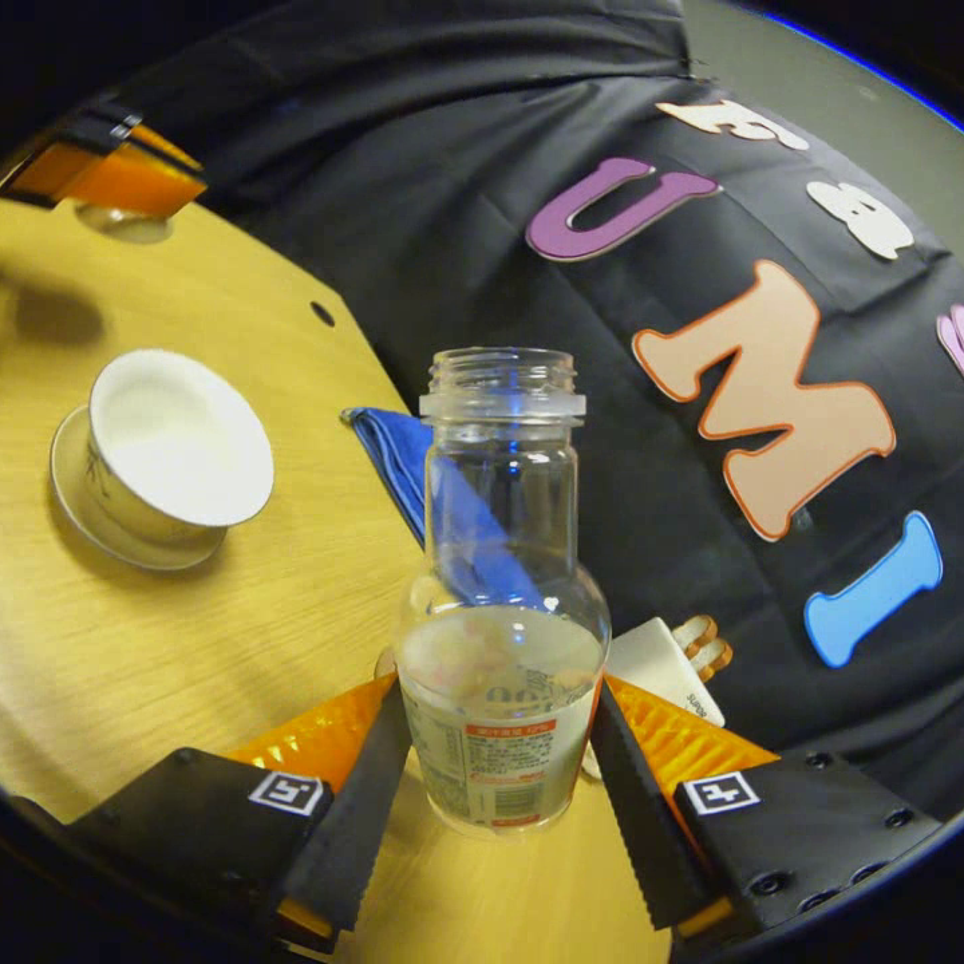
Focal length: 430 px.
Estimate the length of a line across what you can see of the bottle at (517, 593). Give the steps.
Actual size ≈ 5.0 cm
Edges: (412, 582), (605, 603)
Apparent size = √((605 - 412)² + (603 - 582)²) = 194 px
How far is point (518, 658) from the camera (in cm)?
9.2
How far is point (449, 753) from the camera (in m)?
0.095
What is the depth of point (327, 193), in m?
0.690
